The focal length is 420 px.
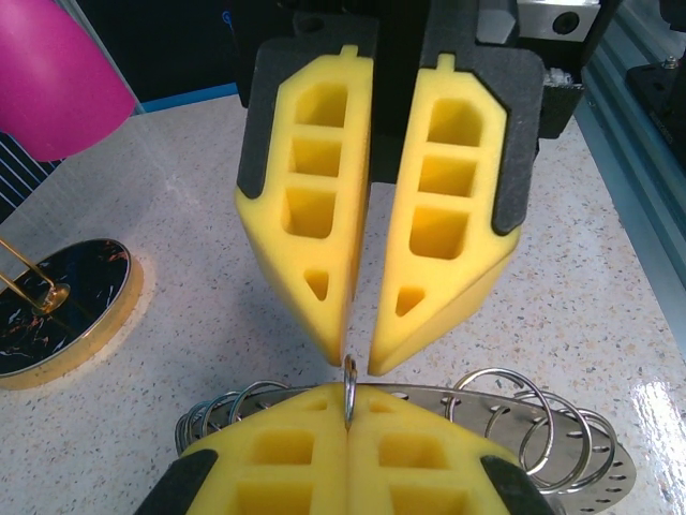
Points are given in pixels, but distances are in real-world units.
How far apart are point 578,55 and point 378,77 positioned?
0.175 ft

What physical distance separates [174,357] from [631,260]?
33.1 cm

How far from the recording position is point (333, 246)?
0.083 metres

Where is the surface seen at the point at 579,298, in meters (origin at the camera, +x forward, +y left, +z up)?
(0.263, -0.150, -0.027)

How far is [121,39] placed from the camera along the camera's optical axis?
68.2 cm

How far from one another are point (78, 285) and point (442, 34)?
39.7 centimetres

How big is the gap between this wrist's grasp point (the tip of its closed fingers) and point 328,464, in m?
0.031

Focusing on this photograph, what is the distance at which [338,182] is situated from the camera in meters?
0.085

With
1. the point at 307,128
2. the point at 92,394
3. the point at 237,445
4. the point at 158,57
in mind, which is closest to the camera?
the point at 237,445

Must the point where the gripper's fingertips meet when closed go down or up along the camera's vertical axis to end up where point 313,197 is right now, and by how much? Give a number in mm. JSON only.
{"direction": "up", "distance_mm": 46}

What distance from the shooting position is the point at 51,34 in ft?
0.813

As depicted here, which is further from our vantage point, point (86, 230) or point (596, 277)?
point (86, 230)

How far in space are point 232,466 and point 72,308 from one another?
0.367m

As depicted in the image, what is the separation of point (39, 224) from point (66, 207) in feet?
0.125

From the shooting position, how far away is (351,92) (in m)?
0.088

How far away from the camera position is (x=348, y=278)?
0.273 ft

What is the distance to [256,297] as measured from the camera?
0.339 m

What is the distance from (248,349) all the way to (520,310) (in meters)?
0.190

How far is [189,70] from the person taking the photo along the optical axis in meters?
0.706

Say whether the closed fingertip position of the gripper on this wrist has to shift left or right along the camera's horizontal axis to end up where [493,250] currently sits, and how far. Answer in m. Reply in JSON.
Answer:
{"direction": "right", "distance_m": 0.028}

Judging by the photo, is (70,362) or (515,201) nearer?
(515,201)

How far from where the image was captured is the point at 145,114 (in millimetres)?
693

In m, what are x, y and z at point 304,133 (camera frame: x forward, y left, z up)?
(0.087, 0.008, 0.026)

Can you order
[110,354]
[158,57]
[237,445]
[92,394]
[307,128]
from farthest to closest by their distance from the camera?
[158,57] → [110,354] → [92,394] → [307,128] → [237,445]

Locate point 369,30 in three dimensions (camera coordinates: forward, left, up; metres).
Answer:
(0.094, -0.006, 0.051)

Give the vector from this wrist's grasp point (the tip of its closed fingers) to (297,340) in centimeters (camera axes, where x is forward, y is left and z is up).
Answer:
(20.6, 3.4, -2.6)

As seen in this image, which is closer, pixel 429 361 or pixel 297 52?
pixel 297 52
